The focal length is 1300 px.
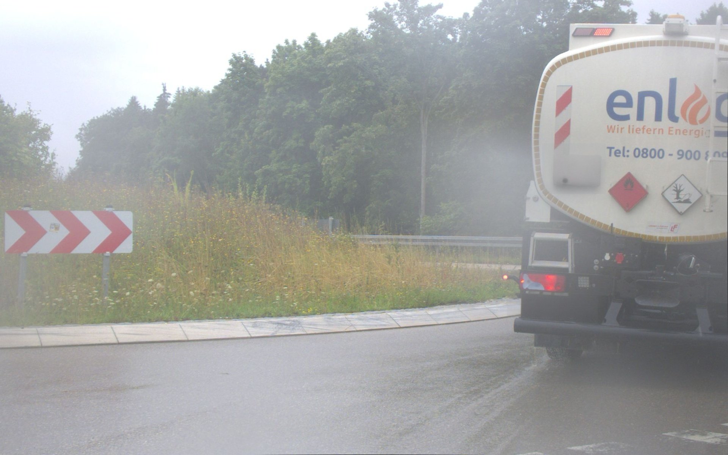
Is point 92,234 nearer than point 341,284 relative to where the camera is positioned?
Yes

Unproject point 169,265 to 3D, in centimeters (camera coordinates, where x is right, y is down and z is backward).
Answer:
(-230, 50, -1554)

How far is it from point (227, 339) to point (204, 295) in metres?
0.59

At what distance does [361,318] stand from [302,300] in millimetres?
843

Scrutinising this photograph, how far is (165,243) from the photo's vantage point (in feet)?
51.2

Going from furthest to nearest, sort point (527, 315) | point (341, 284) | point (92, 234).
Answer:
point (341, 284), point (92, 234), point (527, 315)

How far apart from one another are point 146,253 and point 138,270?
232mm

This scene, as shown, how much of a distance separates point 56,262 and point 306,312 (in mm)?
3042

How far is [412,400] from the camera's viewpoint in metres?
10.7

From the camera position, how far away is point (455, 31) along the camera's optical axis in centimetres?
1104

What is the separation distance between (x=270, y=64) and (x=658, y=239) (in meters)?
6.38

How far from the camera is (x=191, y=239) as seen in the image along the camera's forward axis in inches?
616

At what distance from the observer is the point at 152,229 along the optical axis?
51.0 feet

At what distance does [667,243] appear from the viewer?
10.7 metres

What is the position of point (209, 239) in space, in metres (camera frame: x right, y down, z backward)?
(-1.83, 0.19, -15.64)

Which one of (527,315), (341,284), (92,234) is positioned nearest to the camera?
(527,315)

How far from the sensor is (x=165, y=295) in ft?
51.0

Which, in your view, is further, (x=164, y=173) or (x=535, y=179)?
(x=164, y=173)

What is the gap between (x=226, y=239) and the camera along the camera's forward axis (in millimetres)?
15698

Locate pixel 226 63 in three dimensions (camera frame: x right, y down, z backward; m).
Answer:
(-1.62, -1.90, -15.60)

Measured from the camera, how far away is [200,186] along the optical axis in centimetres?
1565

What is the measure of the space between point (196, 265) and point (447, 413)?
5.50 m

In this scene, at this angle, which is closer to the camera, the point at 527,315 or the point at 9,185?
the point at 527,315
